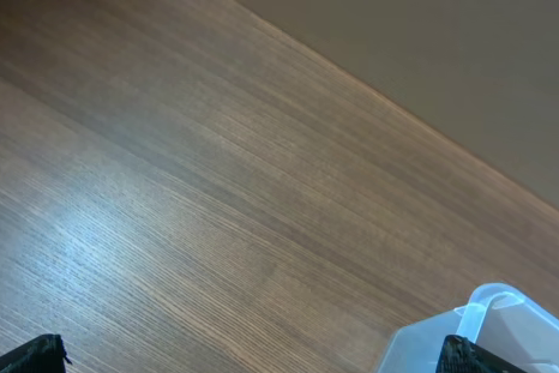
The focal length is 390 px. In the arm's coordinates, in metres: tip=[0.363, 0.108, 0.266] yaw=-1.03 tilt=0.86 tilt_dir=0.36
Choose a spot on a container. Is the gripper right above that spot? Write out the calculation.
Container: pixel (505, 323)
Going straight down, the gripper lands at: (189, 367)
Gap right in the picture ≈ 0.240 m
Gap up in the picture ≈ 0.033 m
Picture right, in the arm's axes = (cos(yaw), sin(yaw)) = (cos(-1.03), sin(-1.03)) = (0.515, -0.857)
Picture up, in the arm's axes = (-sin(yaw), cos(yaw)) = (0.857, 0.515)
Move = gap right * picture right + gap up * picture up = 0.240 * (0.515, -0.857) + 0.033 * (0.857, 0.515) = (0.152, -0.189) m
New position = tip + move = (0.363, 0.108) + (0.152, -0.189) = (0.515, -0.081) m
Distance to move = sqrt(0.152^2 + (-0.189)^2) = 0.243 m
Lined up (within 0.02 m)? 0.243 >= 0.02, so no
